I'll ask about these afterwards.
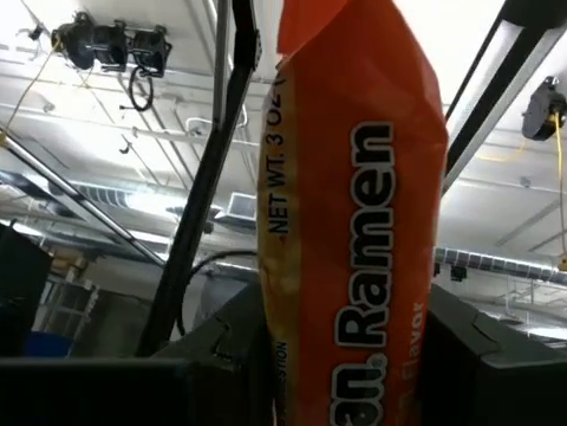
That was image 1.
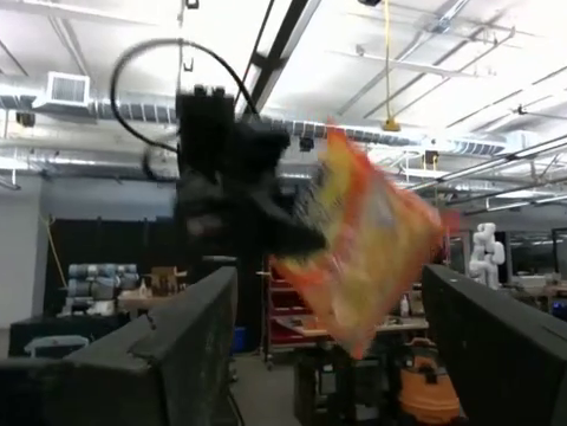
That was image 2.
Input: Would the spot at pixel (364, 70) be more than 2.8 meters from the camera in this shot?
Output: Yes.
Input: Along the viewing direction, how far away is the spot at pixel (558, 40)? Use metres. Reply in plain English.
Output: 3.15 meters.
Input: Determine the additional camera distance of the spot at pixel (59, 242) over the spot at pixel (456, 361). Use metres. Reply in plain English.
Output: I'd say 4.70 meters.
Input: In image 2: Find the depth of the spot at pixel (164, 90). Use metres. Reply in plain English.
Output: The spot at pixel (164, 90) sits about 3.86 meters away.
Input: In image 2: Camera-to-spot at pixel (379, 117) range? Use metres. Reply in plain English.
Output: Around 4.54 meters.
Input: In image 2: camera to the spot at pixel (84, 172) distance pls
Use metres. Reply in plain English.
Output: It's about 5.03 meters away.
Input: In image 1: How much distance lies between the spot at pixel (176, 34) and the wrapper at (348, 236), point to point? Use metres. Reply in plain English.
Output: About 2.79 meters, straight-line.
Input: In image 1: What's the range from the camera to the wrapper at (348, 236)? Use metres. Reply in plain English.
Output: Somewhere near 0.07 meters.
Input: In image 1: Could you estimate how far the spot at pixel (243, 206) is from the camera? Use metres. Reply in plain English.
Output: I'd say 4.21 meters.
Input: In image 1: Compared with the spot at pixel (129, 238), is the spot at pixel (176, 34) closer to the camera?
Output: Yes.
